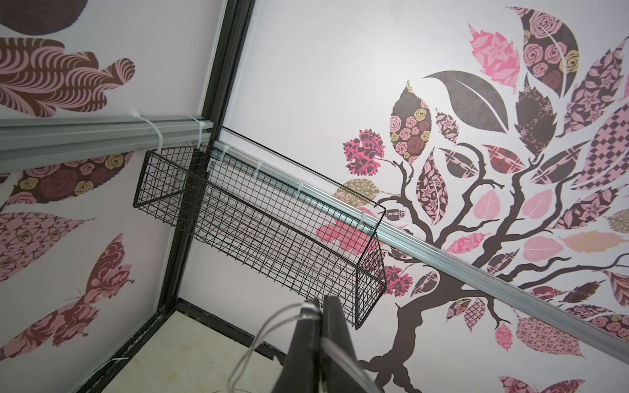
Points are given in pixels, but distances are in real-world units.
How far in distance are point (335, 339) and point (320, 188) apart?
383mm

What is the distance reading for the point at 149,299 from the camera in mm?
526

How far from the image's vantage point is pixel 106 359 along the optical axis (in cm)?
45.1

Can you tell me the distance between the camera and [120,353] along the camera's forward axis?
18.16 inches

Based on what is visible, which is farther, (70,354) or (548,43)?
(70,354)

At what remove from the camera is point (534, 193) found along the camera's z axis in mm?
409

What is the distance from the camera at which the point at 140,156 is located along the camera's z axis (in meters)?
0.332

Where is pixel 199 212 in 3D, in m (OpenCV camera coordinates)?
(-0.265, 0.049, 0.496)

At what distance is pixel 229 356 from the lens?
52.0 cm

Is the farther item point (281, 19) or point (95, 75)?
point (281, 19)

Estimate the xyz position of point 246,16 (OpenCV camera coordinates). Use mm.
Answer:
(-118, -272, 371)

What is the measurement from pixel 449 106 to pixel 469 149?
84 millimetres

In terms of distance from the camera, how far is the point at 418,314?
20.67 inches

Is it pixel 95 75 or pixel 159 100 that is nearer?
pixel 95 75

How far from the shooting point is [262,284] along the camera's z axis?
1.810 ft

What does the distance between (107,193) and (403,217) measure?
494 mm

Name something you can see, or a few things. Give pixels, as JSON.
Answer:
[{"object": "string lights", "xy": [272, 323]}]

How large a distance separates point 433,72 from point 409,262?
354mm
